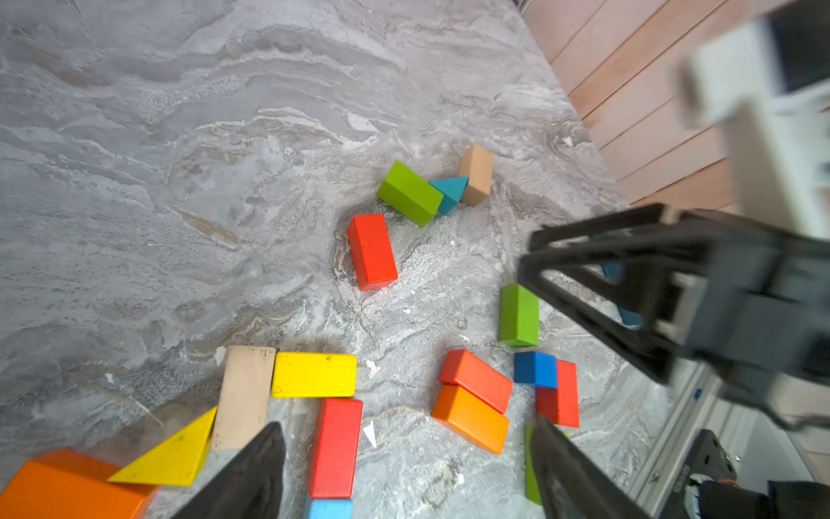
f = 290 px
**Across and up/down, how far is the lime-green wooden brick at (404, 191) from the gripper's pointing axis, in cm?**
The in-plane displacement from the gripper axis to the lime-green wooden brick at (404, 191) amounts to 0.3 cm to the left and 2.0 cm up.

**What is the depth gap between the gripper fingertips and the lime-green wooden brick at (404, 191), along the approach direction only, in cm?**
About 21.9 cm.

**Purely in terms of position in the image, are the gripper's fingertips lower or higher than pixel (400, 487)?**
The gripper's fingertips are higher in the image.

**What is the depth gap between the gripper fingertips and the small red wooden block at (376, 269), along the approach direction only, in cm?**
About 16.0 cm.

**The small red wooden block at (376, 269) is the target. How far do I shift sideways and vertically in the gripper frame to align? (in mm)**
To line the gripper up with the small red wooden block at (376, 269) in its own frame, it should move 27 mm to the left and 28 mm down.

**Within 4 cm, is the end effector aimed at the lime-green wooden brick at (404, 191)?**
yes

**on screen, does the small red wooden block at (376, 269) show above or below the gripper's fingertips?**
In the image, the small red wooden block at (376, 269) is above the gripper's fingertips.

